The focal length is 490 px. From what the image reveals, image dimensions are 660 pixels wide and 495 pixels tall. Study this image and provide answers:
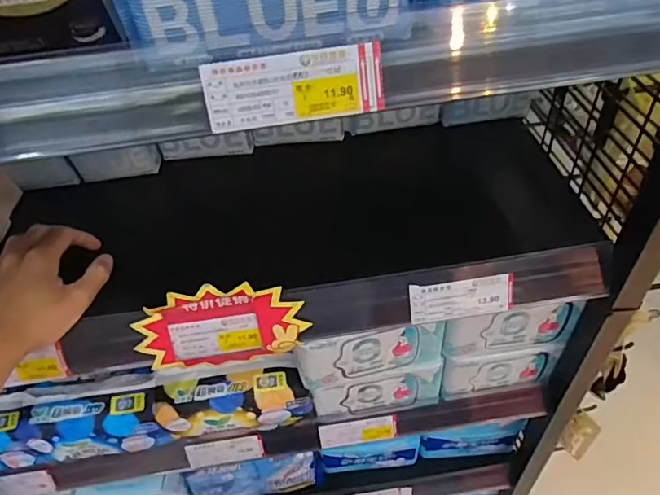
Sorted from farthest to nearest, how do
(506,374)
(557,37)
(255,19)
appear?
(506,374) → (557,37) → (255,19)

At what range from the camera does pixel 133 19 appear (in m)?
0.273

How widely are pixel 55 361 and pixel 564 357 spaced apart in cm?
54.0

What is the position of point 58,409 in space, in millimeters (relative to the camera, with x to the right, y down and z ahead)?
(-295, 175, 533)

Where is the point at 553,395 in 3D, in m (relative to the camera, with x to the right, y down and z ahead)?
(0.283, 0.187, 0.623)

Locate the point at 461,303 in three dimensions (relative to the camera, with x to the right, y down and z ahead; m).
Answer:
(0.121, 0.051, 0.453)

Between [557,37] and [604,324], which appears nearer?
[557,37]

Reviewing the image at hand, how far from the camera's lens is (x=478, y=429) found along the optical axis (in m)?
0.764

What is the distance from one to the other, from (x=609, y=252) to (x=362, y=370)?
0.886 feet

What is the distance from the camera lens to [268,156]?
65.0 centimetres

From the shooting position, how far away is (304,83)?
28.8 cm

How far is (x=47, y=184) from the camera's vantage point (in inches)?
22.95

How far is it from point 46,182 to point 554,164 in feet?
1.977

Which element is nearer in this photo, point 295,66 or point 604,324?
point 295,66

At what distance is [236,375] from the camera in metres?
0.553

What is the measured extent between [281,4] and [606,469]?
2.023 metres

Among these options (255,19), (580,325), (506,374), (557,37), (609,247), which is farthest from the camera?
(506,374)

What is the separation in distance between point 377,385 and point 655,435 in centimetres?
159.9

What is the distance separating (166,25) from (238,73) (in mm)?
44

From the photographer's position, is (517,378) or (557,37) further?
(517,378)

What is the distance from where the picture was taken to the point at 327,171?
69.5cm

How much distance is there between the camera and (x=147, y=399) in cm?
54.2

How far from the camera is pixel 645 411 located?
1.702 metres
